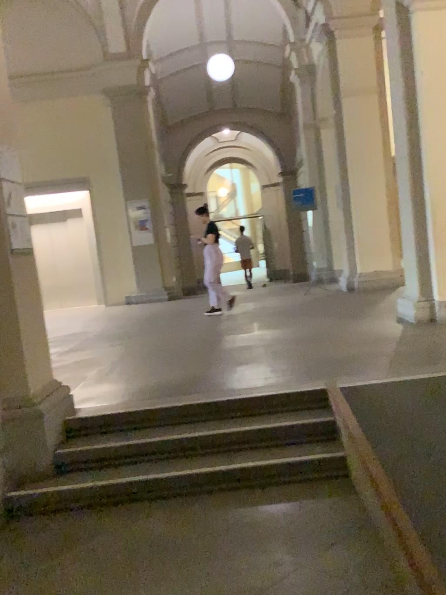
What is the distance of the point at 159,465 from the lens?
4.36 meters

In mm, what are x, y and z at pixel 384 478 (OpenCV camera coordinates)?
(741, 832, 3134)

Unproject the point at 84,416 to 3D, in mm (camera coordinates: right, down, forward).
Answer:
(-965, 830, 4848)

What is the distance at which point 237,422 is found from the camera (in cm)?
464

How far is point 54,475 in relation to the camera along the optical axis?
4.40 meters

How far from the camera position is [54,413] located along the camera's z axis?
4.68 meters

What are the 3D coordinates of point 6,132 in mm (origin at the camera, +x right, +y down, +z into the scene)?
(-1400, -1063, 4570)

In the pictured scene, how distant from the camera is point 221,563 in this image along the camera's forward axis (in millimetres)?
3168

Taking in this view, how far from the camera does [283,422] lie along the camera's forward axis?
4.49 metres

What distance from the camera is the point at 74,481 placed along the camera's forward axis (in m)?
4.26

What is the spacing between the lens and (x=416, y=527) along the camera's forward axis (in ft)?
9.08

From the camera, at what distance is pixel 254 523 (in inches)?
140
